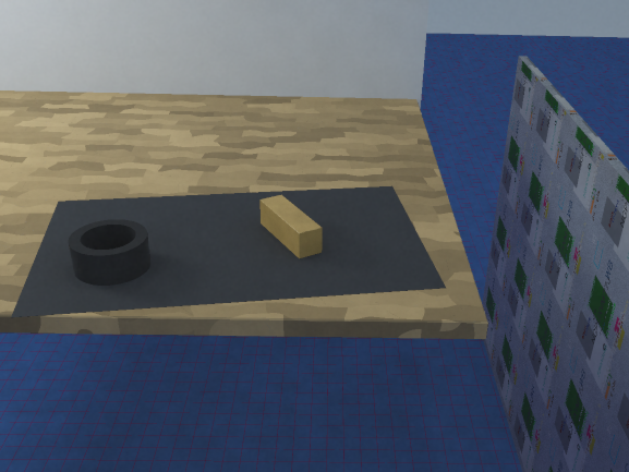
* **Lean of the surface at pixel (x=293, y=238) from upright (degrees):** 0
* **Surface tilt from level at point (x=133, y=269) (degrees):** 90
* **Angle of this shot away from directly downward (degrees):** 62
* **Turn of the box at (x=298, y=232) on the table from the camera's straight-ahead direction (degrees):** 30
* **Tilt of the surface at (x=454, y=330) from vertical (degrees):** 0
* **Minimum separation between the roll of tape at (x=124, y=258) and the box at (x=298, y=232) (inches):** 7.5
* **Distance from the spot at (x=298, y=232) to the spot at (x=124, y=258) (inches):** 9.7
